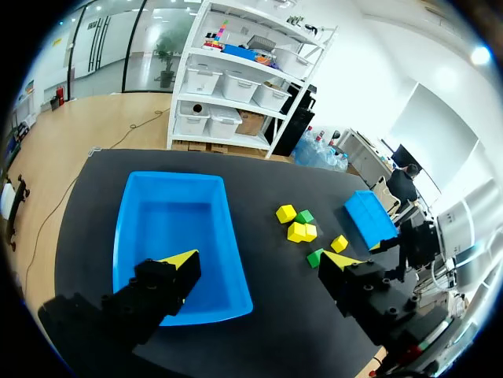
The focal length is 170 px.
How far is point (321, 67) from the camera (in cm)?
162.6
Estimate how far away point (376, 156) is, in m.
2.03
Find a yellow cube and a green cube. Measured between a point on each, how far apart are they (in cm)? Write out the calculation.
Yellow cube: at (285, 213), depth ≈ 36.4 cm
Green cube: at (304, 216), depth ≈ 37.7 cm
Gap across the image ≈ 4.9 cm
Depth gap = 37.7 - 36.4 = 1.3 cm
Total distance = √(gap across the image² + depth gap²) = √(4.9² + 1.3²) = 5.1 cm
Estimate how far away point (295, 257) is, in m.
0.33
